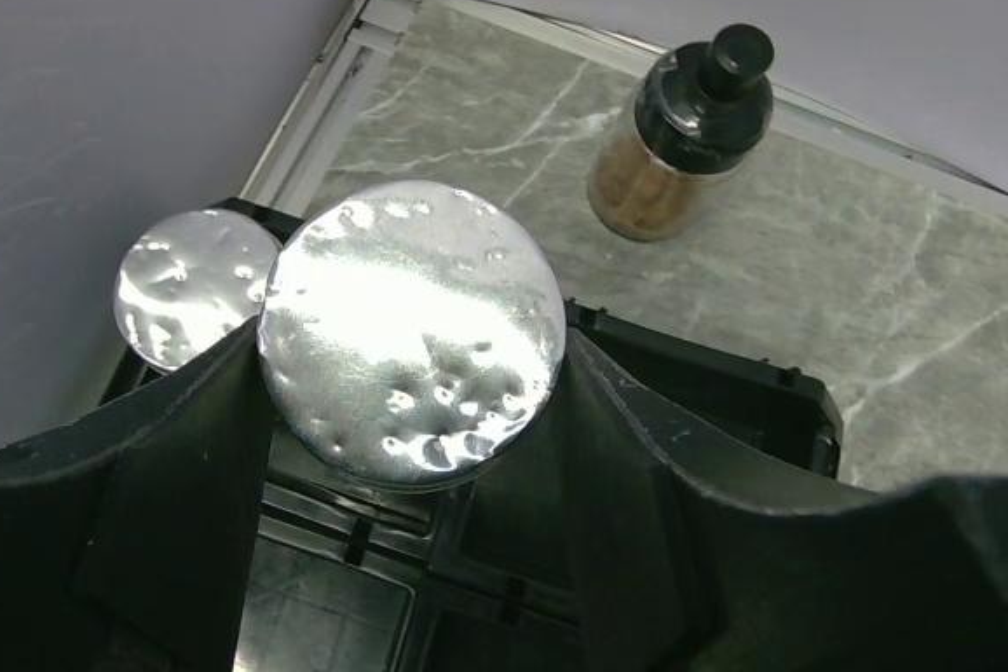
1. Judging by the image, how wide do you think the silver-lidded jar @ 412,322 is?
Roughly 5.6 centimetres.
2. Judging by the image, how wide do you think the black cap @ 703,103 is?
Roughly 5.8 centimetres.
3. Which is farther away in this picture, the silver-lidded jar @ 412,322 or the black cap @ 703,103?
The black cap.
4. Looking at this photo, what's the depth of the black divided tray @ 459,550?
Roughly 26.0 centimetres.
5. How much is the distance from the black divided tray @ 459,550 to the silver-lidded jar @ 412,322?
Roughly 17.0 centimetres.
